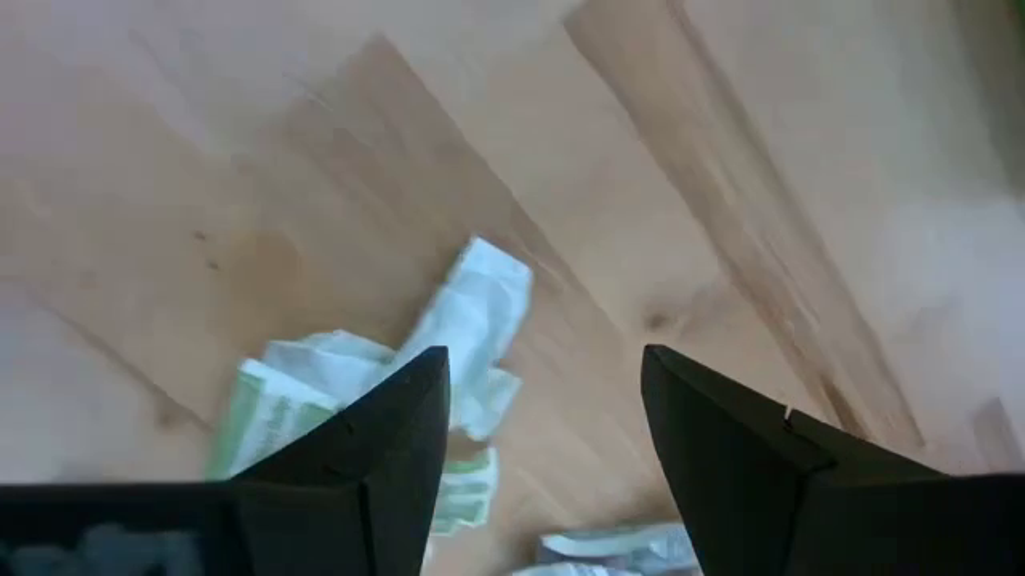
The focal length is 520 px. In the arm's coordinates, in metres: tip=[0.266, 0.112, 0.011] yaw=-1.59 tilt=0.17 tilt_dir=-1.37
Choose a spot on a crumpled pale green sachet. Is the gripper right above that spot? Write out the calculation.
Crumpled pale green sachet: at (473, 327)
Where the gripper would land: (539, 331)
Gap right in the image ≈ -0.016 m
Gap up in the image ≈ 0.004 m
Image right, in the arm's axes = (cos(yaw), sin(yaw)) = (cos(-1.59), sin(-1.59)) = (-0.019, -1.000)
Image up, in the arm's axes = (-sin(yaw), cos(yaw)) = (1.000, -0.019)
Move = gap right * image right + gap up * image up = -0.016 * (-0.019, -1.000) + 0.004 * (1.000, -0.019) = (0.004, 0.016) m
Target = tip + move = (0.266, 0.112) + (0.004, 0.016) = (0.270, 0.128) m
Distance to move = sqrt(0.004^2 + 0.016^2) = 0.016 m
Lined up (within 0.02 m)? 0.016 < 0.02, so yes
